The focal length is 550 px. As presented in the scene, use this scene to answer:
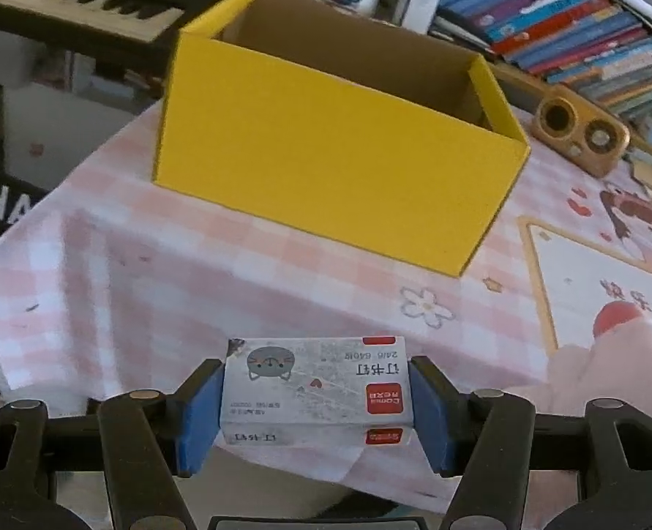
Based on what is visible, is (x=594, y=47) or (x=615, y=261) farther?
(x=594, y=47)

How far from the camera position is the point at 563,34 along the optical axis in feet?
2.622

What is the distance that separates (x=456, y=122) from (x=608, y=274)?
27.3 centimetres

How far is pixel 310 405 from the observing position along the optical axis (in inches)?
5.36

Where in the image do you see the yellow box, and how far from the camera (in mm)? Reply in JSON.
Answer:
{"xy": [341, 142], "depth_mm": 339}

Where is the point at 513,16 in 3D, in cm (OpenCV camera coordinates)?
(31.2, -40.7, 80.1)

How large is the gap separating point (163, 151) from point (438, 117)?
18.4 centimetres

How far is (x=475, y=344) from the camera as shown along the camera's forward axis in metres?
0.352

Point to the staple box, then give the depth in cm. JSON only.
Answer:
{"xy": [315, 395], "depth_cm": 13.7}

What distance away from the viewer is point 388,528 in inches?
2.46

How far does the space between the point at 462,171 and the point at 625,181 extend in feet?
1.733

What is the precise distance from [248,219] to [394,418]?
0.265 metres

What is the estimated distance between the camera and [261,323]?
0.357 metres

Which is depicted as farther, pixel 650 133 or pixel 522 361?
pixel 650 133

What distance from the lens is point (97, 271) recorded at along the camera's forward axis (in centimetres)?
36.5

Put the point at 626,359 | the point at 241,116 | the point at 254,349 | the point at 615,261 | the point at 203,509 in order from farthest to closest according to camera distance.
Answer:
the point at 203,509 > the point at 615,261 > the point at 241,116 > the point at 626,359 > the point at 254,349

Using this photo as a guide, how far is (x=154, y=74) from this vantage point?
0.566m

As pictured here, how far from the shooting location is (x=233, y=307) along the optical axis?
354 millimetres

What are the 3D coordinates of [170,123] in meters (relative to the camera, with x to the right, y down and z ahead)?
(-0.103, -0.093, 0.342)
